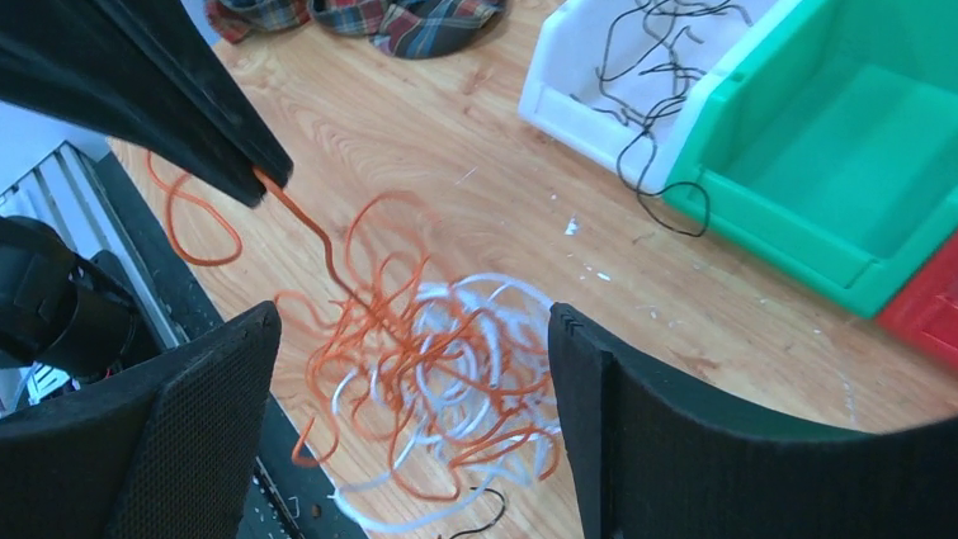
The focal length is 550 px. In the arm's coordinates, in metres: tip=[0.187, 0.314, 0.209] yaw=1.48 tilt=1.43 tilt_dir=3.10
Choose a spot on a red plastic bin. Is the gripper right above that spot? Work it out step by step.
Red plastic bin: at (933, 312)
Going straight down, the gripper lands at: (532, 453)
Gap right in the image ≈ 0.192 m
Gap up in the image ≈ 0.041 m
Image right, in the arm's axes = (cos(yaw), sin(yaw)) = (cos(1.48), sin(1.48)) = (0.091, 0.996)
Image up, in the arm's axes = (-sin(yaw), cos(yaw)) = (-0.996, 0.091)
Move = gap right × image right + gap up × image up = 0.192 × (0.091, 0.996) + 0.041 × (-0.996, 0.091) = (-0.023, 0.195) m
Goal = tip + move = (0.187, 0.314) + (-0.023, 0.195) = (0.164, 0.509) m
Distance to move = √((-0.023)² + 0.195²) = 0.196 m
Lined up (within 0.02 m)? 0.196 ≥ 0.02, so no
